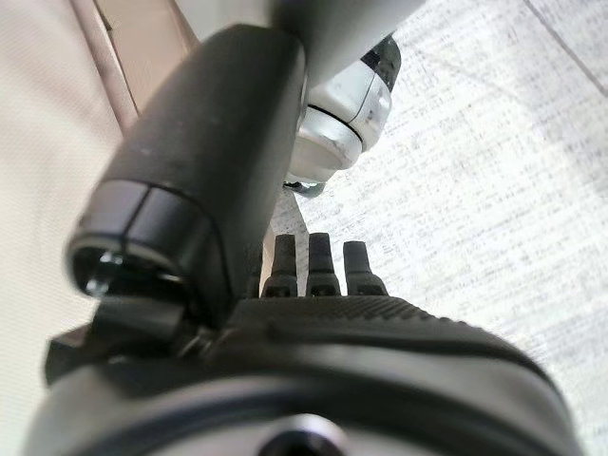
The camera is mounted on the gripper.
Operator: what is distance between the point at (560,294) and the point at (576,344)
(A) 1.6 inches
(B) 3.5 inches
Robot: (B) 3.5 inches
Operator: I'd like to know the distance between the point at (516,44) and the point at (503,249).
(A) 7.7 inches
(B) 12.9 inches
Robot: (B) 12.9 inches
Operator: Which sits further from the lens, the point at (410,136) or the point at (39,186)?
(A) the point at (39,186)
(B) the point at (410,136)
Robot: (B) the point at (410,136)
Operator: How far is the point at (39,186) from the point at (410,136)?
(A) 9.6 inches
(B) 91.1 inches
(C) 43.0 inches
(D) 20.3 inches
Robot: (D) 20.3 inches
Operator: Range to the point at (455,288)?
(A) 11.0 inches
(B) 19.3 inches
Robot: (B) 19.3 inches
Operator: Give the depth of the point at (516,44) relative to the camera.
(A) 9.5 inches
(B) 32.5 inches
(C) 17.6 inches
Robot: (C) 17.6 inches
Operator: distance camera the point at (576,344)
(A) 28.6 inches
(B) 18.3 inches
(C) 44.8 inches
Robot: (B) 18.3 inches
